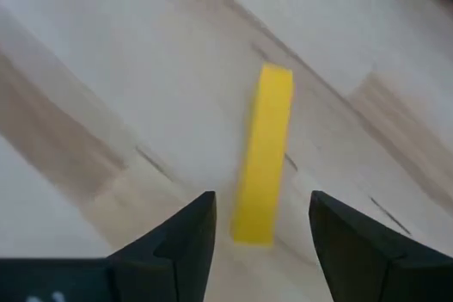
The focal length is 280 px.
Prompt: Would you mind estimating how wide the yellow bar located at 265,155 is (mm)? Digits only.
Response: 15

Prompt: Length of the yellow bar located at 265,155 (longest side) (mm)? Digits only.
Response: 74

Prompt: What's the camera depth reading for the yellow bar located at 265,155 (mm)? Digits only.
Response: 110

